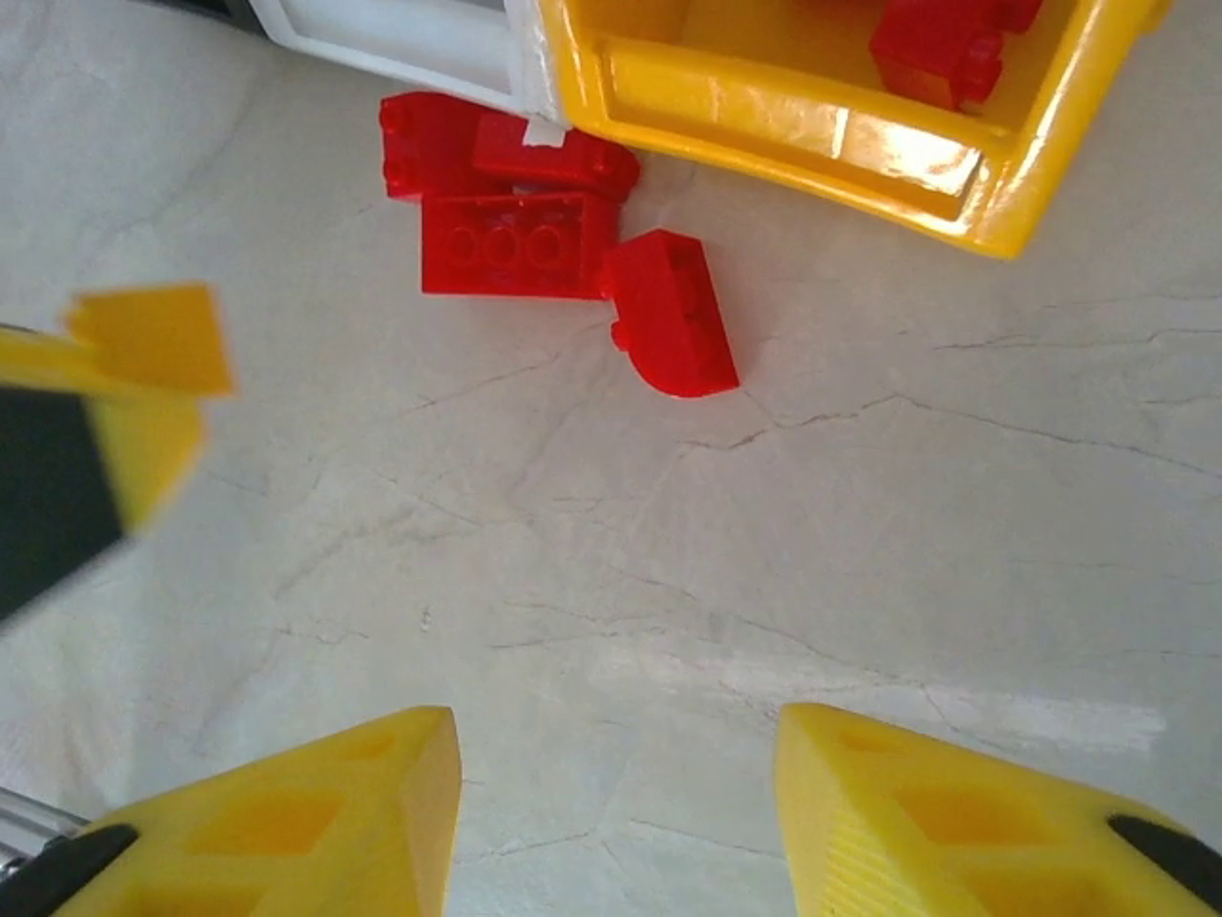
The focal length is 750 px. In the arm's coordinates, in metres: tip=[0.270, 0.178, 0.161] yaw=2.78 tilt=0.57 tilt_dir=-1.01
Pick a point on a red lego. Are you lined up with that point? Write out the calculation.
Red lego: pixel (669, 329)
Going straight down, the gripper lands at: (840, 518)
Gap right in the image ~ -0.041 m
Gap up in the image ~ 0.056 m
Image right, in the arm's axes = (cos(yaw), sin(yaw)) = (cos(2.78), sin(2.78)) = (-0.935, 0.354)
Image up, in the arm's axes = (-sin(yaw), cos(yaw)) = (-0.354, -0.935)
Move = gap right * image right + gap up * image up = -0.041 * (-0.935, 0.354) + 0.056 * (-0.354, -0.935) = (0.019, -0.067) m
New position = tip + move = (0.270, 0.178) + (0.019, -0.067) = (0.289, 0.111) m
Distance to move = sqrt(0.019**2 + (-0.067)**2) = 0.070 m
Lined up (within 0.02 m)? 0.070 >= 0.02, so no
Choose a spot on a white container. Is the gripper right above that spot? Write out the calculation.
White container: pixel (472, 48)
Going straight down, the gripper lands at: (840, 518)
Gap right in the image ~ -0.098 m
Gap up in the image ~ 0.137 m
Image right, in the arm's axes = (cos(yaw), sin(yaw)) = (cos(2.78), sin(2.78)) = (-0.935, 0.354)
Image up, in the arm's axes = (-sin(yaw), cos(yaw)) = (-0.354, -0.935)
Move = gap right * image right + gap up * image up = -0.098 * (-0.935, 0.354) + 0.137 * (-0.354, -0.935) = (0.043, -0.163) m
New position = tip + move = (0.270, 0.178) + (0.043, -0.163) = (0.313, 0.015) m
Distance to move = sqrt(0.043**2 + (-0.163)**2) = 0.169 m
Lined up (within 0.02 m)? 0.169 >= 0.02, so no
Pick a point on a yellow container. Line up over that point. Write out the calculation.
Yellow container: pixel (757, 86)
Going straight down, the gripper lands at: (840, 518)
Gap right in the image ~ -0.011 m
Gap up in the image ~ 0.108 m
Image right, in the arm's axes = (cos(yaw), sin(yaw)) = (cos(2.78), sin(2.78)) = (-0.935, 0.354)
Image up, in the arm's axes = (-sin(yaw), cos(yaw)) = (-0.354, -0.935)
Move = gap right * image right + gap up * image up = -0.011 * (-0.935, 0.354) + 0.108 * (-0.354, -0.935) = (-0.028, -0.105) m
New position = tip + move = (0.270, 0.178) + (-0.028, -0.105) = (0.242, 0.073) m
Distance to move = sqrt((-0.028)**2 + (-0.105)**2) = 0.109 m
Lined up already (within 0.02 m)? 0.109 >= 0.02, so no
